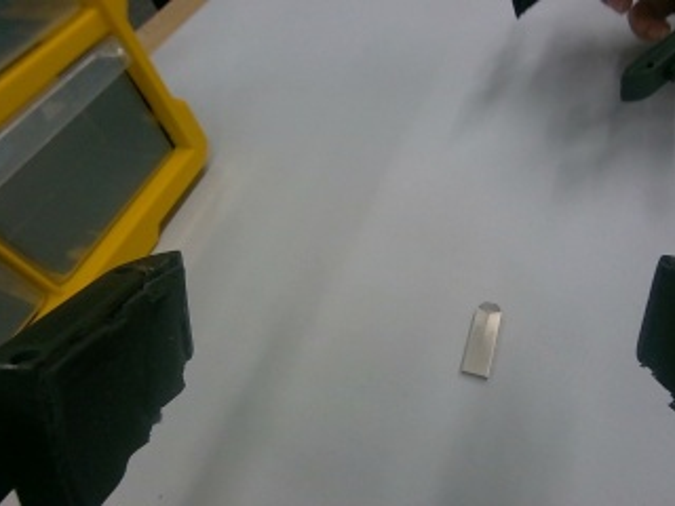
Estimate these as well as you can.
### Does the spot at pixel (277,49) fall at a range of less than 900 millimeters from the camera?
yes

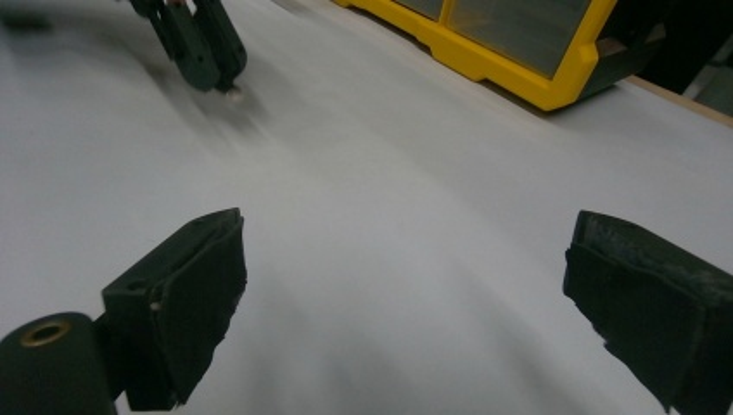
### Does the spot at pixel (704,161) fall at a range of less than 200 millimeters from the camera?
no

